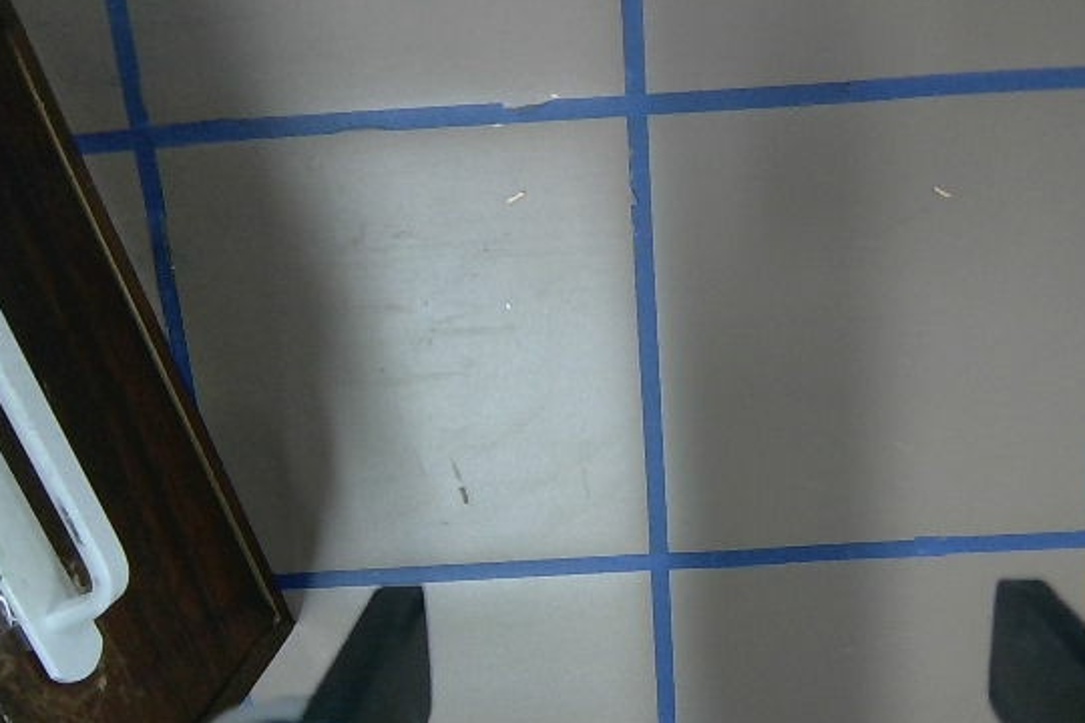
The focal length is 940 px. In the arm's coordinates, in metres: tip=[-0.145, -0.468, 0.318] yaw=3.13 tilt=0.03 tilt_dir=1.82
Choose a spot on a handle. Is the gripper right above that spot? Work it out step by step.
Handle: pixel (33, 587)
Spot straight below the gripper: (673, 304)
Error right in the picture ≈ -0.230 m
Error up in the picture ≈ -0.072 m
Picture right, in the arm's axes = (cos(yaw), sin(yaw)) = (cos(3.13), sin(3.13)) = (-1.000, 0.012)
Picture up, in the arm's axes = (-sin(yaw), cos(yaw)) = (-0.012, -1.000)
Move = error right × picture right + error up × picture up = -0.230 × (-1.000, 0.012) + (-0.072) × (-0.012, -1.000) = (0.231, 0.069) m
Goal = tip + move = (-0.145, -0.468) + (0.231, 0.069) = (0.086, -0.399) m
Length of the move = √(0.231² + 0.069²) = 0.241 m
Lined up (within 0.02 m)? 0.241 ≥ 0.02, so no
